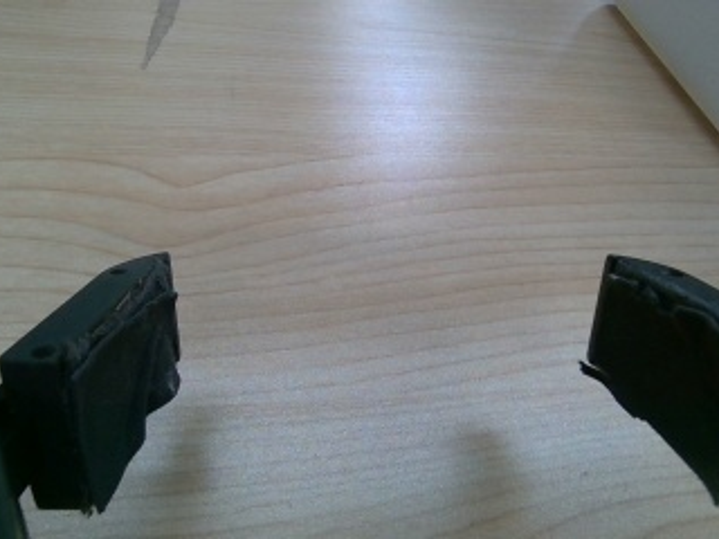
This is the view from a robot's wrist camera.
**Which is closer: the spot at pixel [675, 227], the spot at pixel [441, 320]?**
spot at pixel [441, 320]

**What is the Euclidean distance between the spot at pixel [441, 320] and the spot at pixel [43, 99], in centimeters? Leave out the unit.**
15.8

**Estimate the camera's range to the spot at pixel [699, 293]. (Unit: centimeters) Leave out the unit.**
7.7

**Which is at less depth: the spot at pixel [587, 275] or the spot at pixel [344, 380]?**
spot at pixel [344, 380]

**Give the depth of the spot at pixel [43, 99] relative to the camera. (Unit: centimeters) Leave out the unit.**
16.8

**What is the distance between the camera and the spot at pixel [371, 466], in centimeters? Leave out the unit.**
10.8

